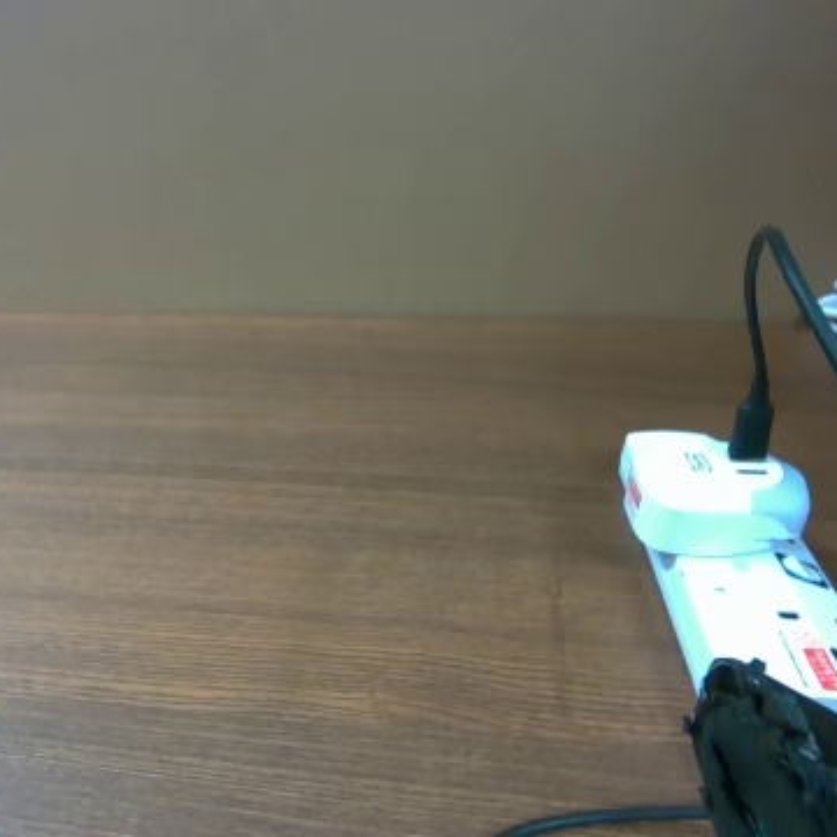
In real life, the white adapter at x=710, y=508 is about 7.4 cm long.
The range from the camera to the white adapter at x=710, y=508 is 31.5 cm.
